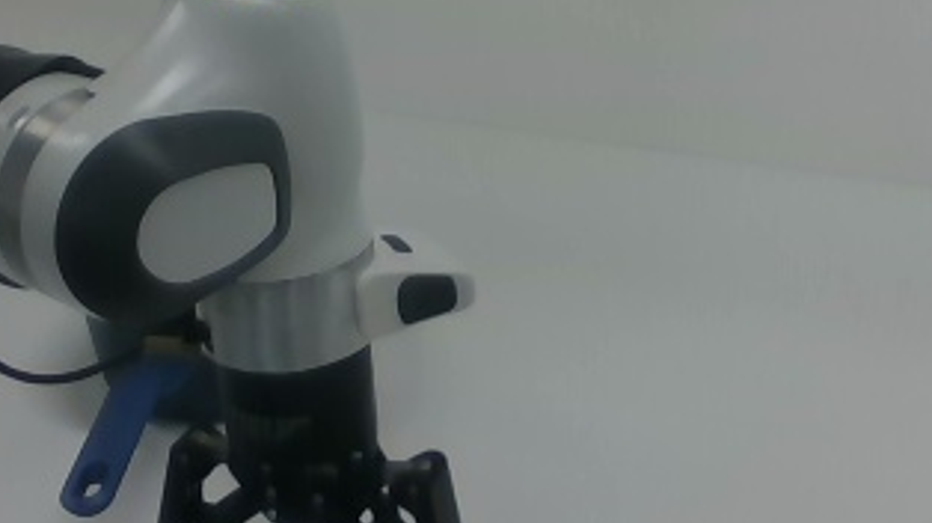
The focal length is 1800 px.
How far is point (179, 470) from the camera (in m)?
0.91
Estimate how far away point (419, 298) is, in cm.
84.8
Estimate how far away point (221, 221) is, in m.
0.74
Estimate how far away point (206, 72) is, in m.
0.75
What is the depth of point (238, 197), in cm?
74.8
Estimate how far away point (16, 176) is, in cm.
73.4
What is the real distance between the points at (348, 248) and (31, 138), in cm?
16.2
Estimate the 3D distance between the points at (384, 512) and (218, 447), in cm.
9.0
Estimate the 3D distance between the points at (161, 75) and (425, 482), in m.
0.24
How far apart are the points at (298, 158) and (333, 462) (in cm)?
16.9
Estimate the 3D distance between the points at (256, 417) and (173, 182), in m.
0.16
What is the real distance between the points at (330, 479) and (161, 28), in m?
0.25
